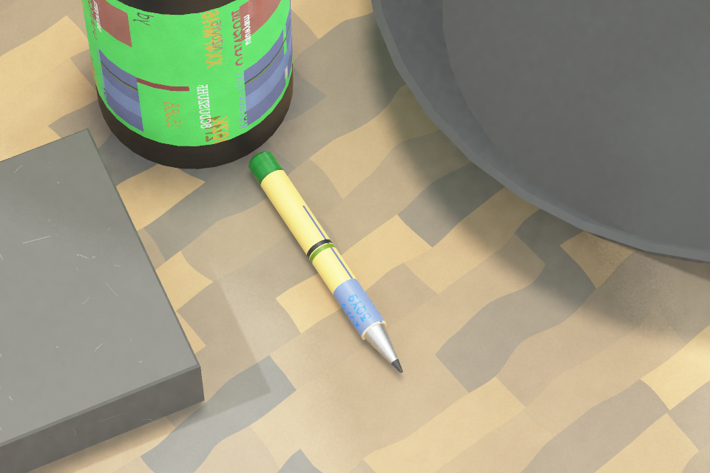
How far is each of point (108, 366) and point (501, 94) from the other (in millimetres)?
169

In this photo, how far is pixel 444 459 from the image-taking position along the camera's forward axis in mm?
825

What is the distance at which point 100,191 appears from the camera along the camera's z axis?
0.841 m

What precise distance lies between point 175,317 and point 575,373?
5.08 inches

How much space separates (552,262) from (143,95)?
143mm

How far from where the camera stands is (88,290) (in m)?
0.824

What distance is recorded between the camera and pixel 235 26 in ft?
2.654

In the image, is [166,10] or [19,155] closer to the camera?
[166,10]

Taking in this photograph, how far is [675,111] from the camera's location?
0.881 metres

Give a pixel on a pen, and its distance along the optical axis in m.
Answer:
(323, 254), 0.850 m

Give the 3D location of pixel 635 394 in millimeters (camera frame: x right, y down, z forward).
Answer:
(89, 50, 835)

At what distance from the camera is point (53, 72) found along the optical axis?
894mm

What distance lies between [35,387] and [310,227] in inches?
4.24

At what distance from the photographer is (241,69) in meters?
0.831

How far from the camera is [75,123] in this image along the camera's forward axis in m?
0.884

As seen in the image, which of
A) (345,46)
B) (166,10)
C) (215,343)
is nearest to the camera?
(166,10)

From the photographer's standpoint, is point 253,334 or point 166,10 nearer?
point 166,10

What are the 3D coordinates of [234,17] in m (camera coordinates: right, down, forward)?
(-0.037, -0.067, 0.804)
